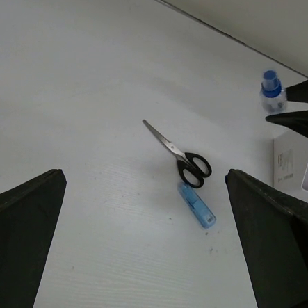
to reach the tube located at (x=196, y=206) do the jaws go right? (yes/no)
yes
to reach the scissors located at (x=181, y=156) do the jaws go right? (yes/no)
yes
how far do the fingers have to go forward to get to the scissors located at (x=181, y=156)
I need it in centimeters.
21.1 centimetres
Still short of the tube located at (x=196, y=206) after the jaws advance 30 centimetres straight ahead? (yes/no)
no
